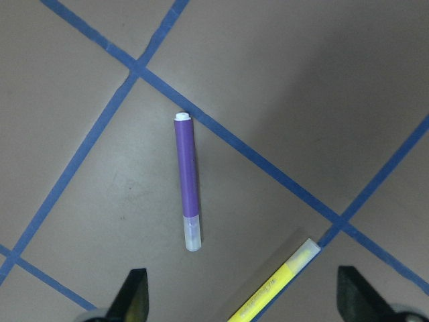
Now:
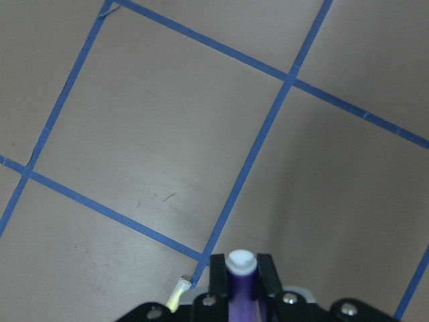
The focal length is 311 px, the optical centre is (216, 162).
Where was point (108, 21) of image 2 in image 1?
out of view
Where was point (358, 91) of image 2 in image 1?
out of view
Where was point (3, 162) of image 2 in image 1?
[106, 46]
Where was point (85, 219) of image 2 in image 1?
[204, 144]
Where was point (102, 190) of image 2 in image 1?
[233, 113]
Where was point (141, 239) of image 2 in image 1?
[268, 182]
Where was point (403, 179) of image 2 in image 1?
out of view
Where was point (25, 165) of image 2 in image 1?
[136, 58]
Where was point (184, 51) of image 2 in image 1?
out of view
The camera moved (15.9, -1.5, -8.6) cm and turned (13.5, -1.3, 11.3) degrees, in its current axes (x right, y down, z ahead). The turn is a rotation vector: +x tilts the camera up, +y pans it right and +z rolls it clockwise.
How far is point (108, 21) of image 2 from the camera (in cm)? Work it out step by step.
Match in image 1: out of view, so can't triangulate
Depth by eye ≈ 38.0 cm
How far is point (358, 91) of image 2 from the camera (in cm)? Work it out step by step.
Match in image 1: out of view, so can't triangulate
Depth by eye ≈ 37.2 cm
